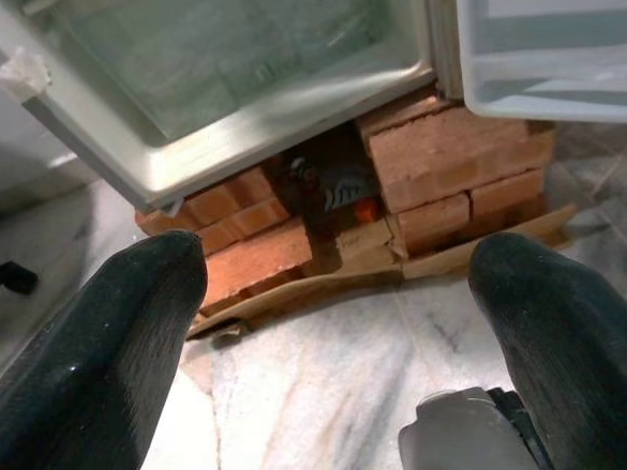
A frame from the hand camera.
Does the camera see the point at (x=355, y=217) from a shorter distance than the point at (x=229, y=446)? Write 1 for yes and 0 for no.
0

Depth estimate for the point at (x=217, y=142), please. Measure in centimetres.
By my estimate, the point at (x=217, y=142) is 60.5 centimetres from the camera.

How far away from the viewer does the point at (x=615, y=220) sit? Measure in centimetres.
In this image, the depth of the point at (x=615, y=220) is roughly 61.9 centimetres.

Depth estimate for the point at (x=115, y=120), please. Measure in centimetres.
The distance from the camera to the point at (x=115, y=120) is 56.9 centimetres.

